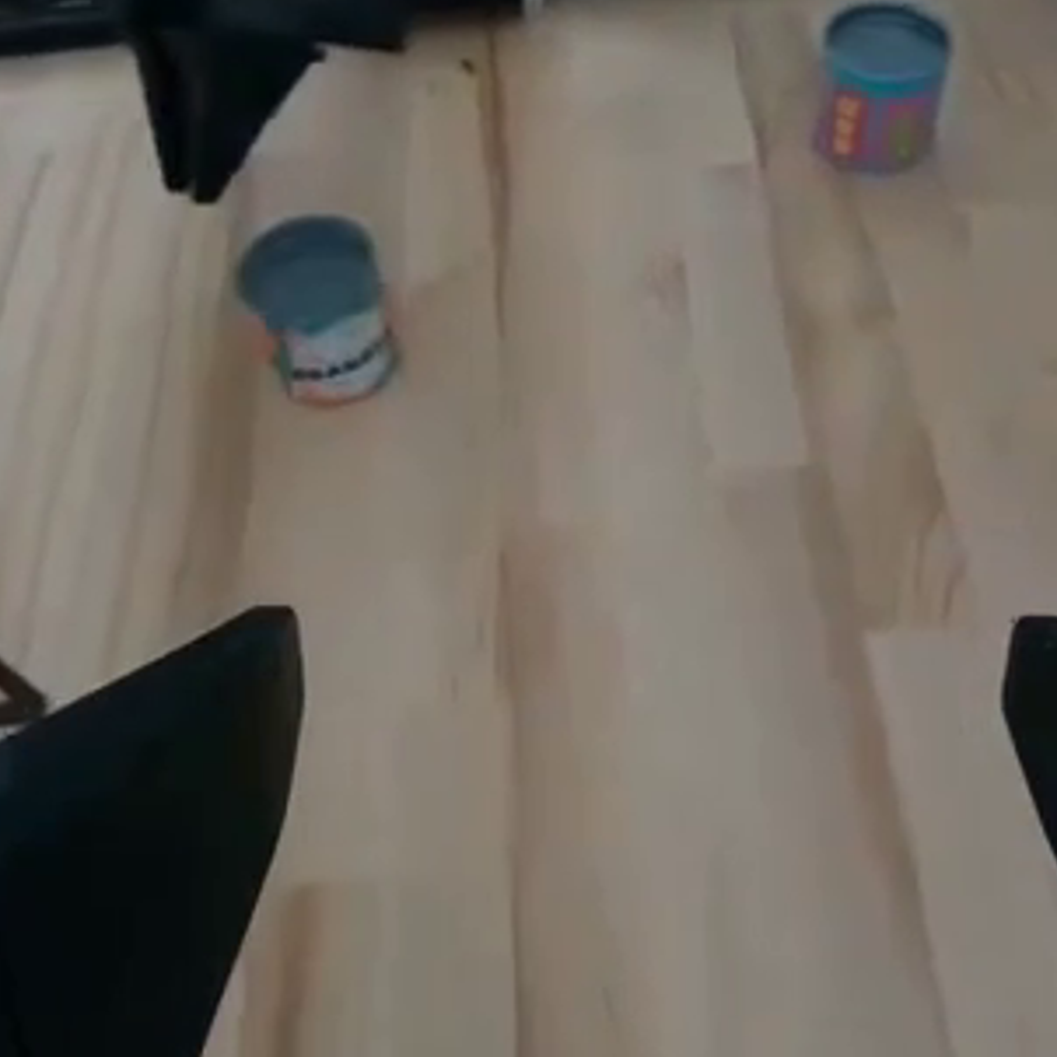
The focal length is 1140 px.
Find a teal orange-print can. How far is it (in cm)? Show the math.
Position in the image: (883, 36)
Edges: (877, 174), (890, 6)
Size in the image = sqrt((890 - 877)**2 + (174 - 6)**2) = 169 px
Physical size ~ 8.2 cm
Distance = focal length * physical size / size in the image = 1140 * 8.2 / 169 = 55.3 cm
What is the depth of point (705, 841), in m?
0.401
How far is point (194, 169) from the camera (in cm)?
45.3
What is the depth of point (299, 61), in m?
0.448
